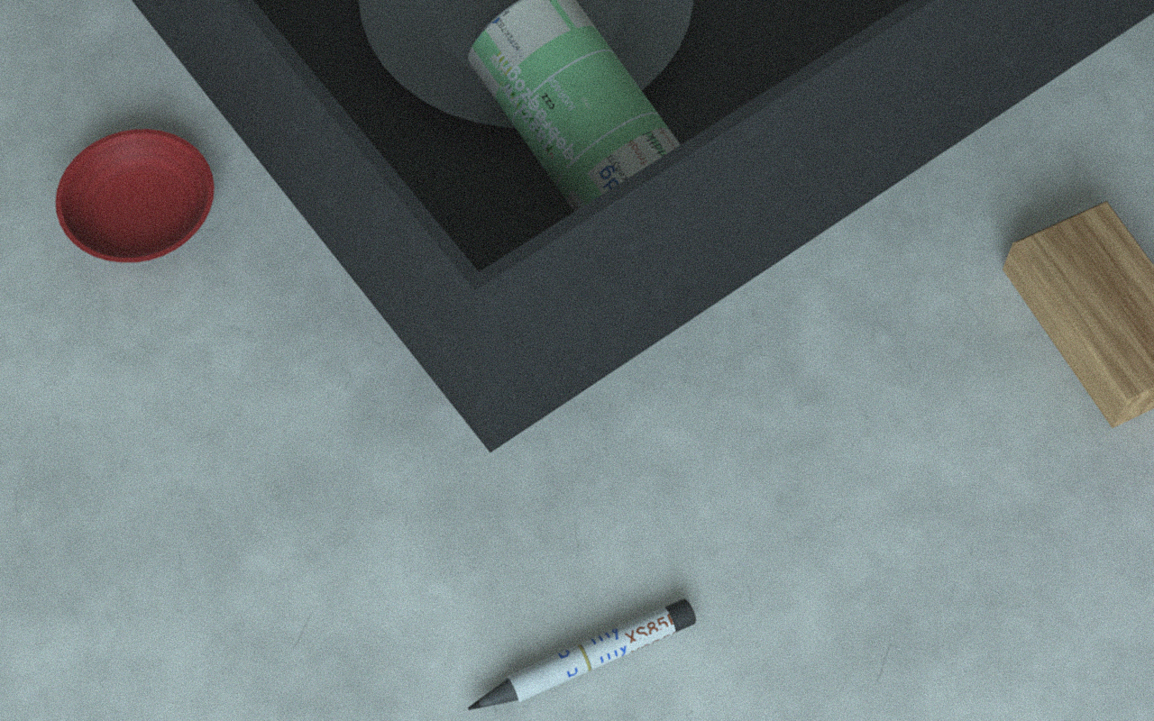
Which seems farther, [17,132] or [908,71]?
[17,132]

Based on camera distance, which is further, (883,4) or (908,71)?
(883,4)

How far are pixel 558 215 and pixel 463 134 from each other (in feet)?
0.248

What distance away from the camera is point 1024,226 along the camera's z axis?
3.454 feet

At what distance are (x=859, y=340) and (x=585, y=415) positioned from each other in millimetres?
153

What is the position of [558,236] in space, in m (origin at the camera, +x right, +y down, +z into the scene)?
(-0.008, -0.055, 0.851)

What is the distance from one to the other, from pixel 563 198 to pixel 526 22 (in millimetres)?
106

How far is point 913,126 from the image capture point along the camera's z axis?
1018mm

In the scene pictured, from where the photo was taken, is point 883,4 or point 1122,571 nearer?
point 1122,571

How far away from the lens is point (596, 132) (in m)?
0.988

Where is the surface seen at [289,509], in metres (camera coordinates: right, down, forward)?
(-0.146, 0.076, 0.974)

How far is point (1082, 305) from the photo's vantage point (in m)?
0.994

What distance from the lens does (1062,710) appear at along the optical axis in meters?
0.926

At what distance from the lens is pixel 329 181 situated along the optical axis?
956 millimetres

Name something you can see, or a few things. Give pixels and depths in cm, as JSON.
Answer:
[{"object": "block", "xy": [1094, 305], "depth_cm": 99.4}, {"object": "can", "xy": [568, 96], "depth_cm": 99.2}]

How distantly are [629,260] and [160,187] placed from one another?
296 millimetres

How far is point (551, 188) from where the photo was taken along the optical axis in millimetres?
1060

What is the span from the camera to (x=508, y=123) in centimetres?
105.7
